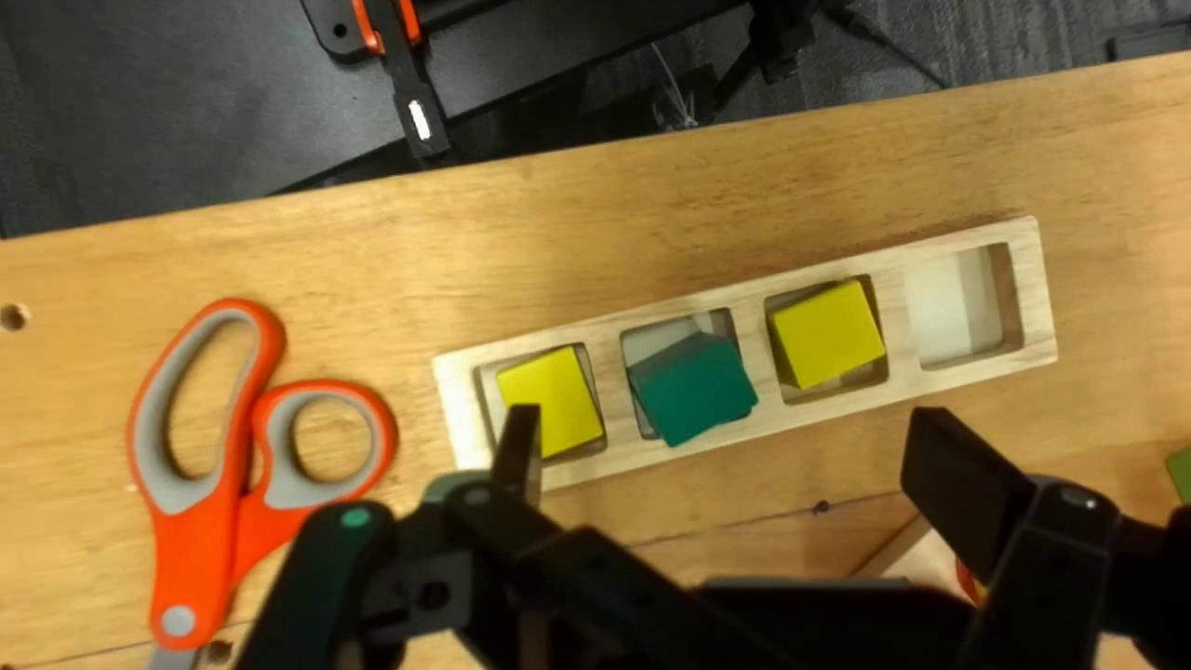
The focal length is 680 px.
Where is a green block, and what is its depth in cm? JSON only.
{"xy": [692, 387], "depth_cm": 21.0}
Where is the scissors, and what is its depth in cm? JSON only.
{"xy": [220, 527], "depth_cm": 22.6}
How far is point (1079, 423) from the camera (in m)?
0.26
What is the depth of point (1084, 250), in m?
0.26
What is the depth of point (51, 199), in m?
0.97
